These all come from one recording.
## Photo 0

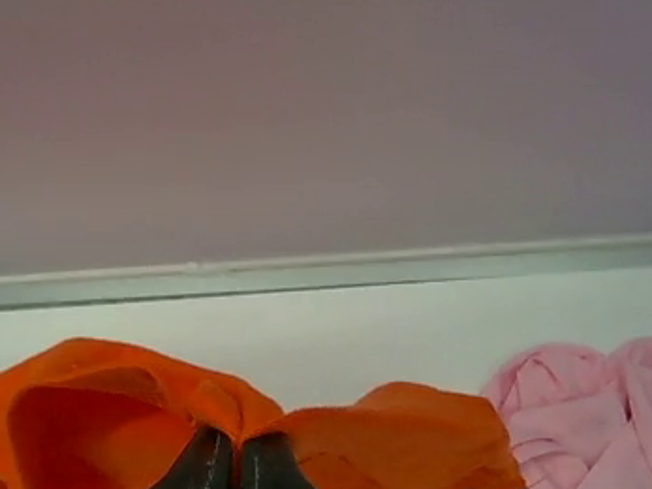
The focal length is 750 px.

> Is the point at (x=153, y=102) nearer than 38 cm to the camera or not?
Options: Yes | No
No
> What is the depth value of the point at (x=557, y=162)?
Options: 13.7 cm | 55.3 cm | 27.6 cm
55.3 cm
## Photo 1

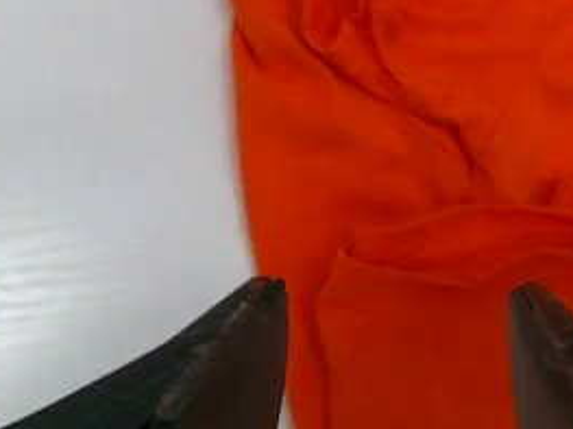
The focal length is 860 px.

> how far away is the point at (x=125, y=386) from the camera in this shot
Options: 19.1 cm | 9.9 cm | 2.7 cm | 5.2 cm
9.9 cm
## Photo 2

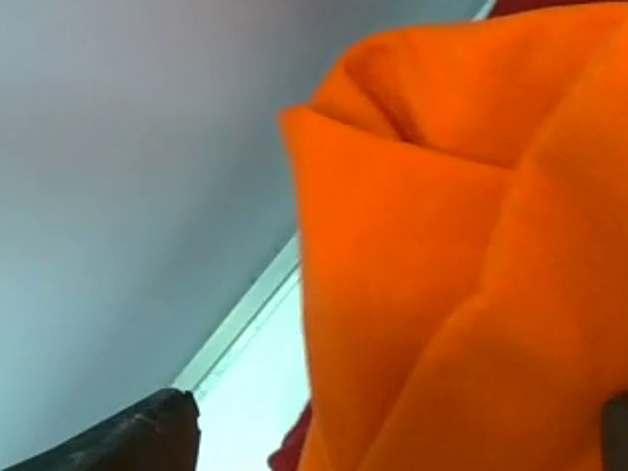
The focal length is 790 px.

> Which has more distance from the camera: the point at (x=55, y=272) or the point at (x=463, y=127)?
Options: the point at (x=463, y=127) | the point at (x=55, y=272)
the point at (x=55, y=272)
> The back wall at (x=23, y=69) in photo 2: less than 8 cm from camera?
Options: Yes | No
No
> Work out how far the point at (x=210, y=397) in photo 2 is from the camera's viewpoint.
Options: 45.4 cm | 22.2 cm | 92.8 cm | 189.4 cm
22.2 cm
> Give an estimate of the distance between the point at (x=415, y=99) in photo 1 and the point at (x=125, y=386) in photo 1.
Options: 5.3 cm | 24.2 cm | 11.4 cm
24.2 cm
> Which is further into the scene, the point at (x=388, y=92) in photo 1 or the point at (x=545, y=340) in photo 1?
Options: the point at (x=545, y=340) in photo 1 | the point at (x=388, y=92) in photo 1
the point at (x=388, y=92) in photo 1
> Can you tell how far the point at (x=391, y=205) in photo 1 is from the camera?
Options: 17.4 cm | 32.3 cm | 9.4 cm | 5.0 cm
32.3 cm
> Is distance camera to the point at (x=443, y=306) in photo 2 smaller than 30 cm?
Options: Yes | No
Yes
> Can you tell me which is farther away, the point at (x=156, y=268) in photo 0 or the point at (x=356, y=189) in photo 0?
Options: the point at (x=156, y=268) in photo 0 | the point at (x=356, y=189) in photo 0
the point at (x=156, y=268) in photo 0
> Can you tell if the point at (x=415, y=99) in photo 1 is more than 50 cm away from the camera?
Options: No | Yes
No
